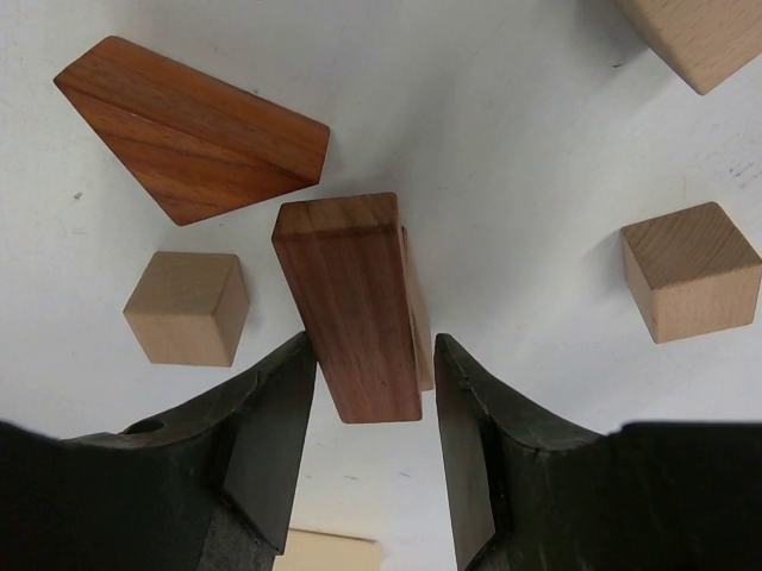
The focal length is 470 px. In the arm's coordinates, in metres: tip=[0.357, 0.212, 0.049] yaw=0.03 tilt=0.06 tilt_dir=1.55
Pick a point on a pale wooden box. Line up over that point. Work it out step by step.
Pale wooden box: pixel (186, 309)
Going straight down, the gripper lands at: (373, 341)
Gap right in the image ≈ -0.061 m
Gap up in the image ≈ 0.006 m
Image right, in the arm's axes = (cos(yaw), sin(yaw)) = (cos(0.03), sin(0.03)) = (1.000, 0.030)
Image up, in the arm's axes = (-sin(yaw), cos(yaw)) = (-0.030, 1.000)
Move = gap right × image right + gap up × image up = -0.061 × (1.000, 0.030) + 0.006 × (-0.030, 1.000) = (-0.061, 0.004) m
New position = tip + move = (0.357, 0.212) + (-0.061, 0.004) = (0.296, 0.216) m
Distance to move = √((-0.061)² + 0.004²) = 0.061 m
Already lined up (within 0.02 m)? 0.061 ≥ 0.02, so no
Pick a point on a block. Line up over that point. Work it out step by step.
Block: pixel (212, 149)
Going straight down, the gripper lands at: (373, 341)
Gap right in the image ≈ -0.035 m
Gap up in the image ≈ 0.064 m
Image right, in the arm's axes = (cos(yaw), sin(yaw)) = (cos(0.03), sin(0.03)) = (1.000, 0.030)
Image up, in the arm's axes = (-sin(yaw), cos(yaw)) = (-0.030, 1.000)
Move = gap right × image right + gap up × image up = -0.035 × (1.000, 0.030) + 0.064 × (-0.030, 1.000) = (-0.037, 0.063) m
New position = tip + move = (0.357, 0.212) + (-0.037, 0.063) = (0.320, 0.275) m
Distance to move = √((-0.037)² + 0.063²) = 0.073 m
Already lined up (within 0.02 m)? 0.073 ≥ 0.02, so no
